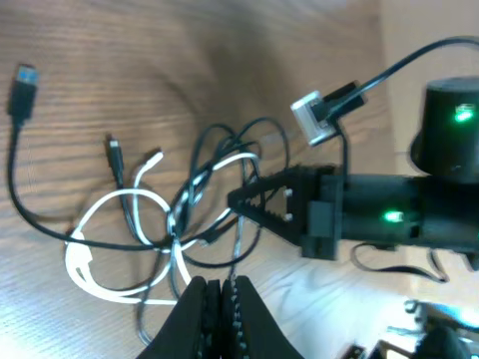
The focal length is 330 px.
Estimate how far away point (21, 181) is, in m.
0.24
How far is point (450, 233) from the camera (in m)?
0.23
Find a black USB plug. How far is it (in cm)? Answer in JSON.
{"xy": [26, 76], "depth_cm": 24.9}
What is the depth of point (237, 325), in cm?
7.0
